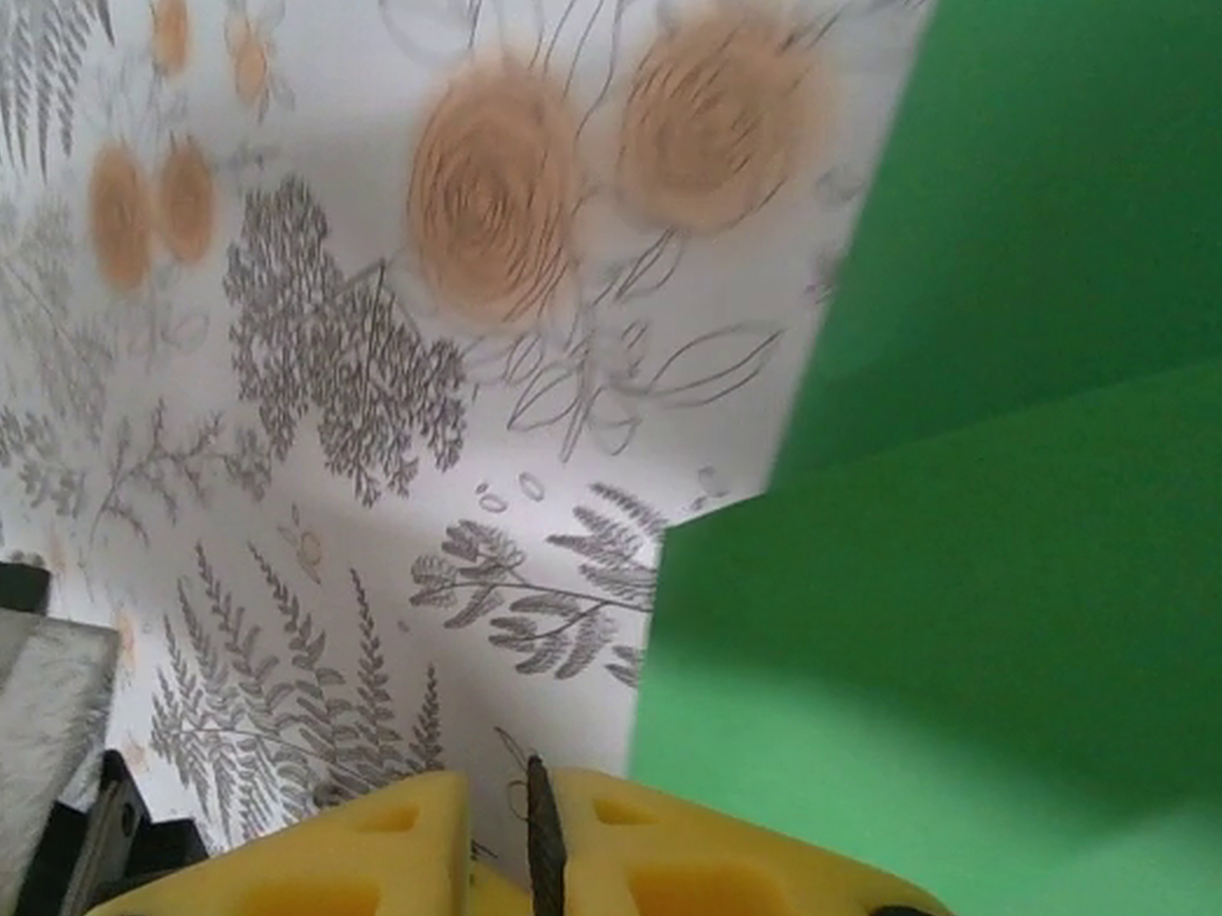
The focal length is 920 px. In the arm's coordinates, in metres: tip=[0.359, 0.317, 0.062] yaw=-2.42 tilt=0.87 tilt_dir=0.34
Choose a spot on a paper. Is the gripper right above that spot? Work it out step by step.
Paper: at (977, 606)
Spot straight below the gripper: (746, 690)
Error right in the picture ≈ 0.028 m
Error up in the picture ≈ 0.018 m
Picture right, in the arm's axes = (cos(yaw), sin(yaw)) = (cos(-2.42), sin(-2.42)) = (-0.751, -0.661)
Picture up, in the arm's axes = (-sin(yaw), cos(yaw)) = (0.661, -0.751)
Move = error right × picture right + error up × picture up = 0.028 × (-0.751, -0.661) + 0.018 × (0.661, -0.751) = (-0.009, -0.032) m
New position = tip + move = (0.359, 0.317) + (-0.009, -0.032) = (0.350, 0.285) m
Length of the move = √((-0.009)² + (-0.032)²) = 0.033 m
Lined up (within 0.02 m)? 0.033 ≥ 0.02, so no
